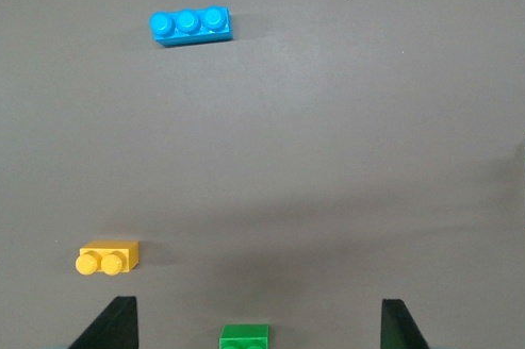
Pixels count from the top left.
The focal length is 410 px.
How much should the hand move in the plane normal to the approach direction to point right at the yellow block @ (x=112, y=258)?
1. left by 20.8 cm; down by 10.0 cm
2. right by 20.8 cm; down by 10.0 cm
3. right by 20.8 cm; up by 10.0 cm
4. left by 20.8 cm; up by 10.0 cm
1
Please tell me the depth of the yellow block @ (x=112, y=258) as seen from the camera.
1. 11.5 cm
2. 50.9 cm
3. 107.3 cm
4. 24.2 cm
2
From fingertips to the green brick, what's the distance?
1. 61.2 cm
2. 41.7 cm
2
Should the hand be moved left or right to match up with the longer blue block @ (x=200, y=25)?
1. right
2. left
2
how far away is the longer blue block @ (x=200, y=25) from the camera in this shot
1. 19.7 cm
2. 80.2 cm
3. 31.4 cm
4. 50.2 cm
4
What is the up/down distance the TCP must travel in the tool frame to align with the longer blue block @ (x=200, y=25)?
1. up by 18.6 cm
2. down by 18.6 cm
1
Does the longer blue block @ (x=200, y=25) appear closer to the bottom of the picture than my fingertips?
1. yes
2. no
2
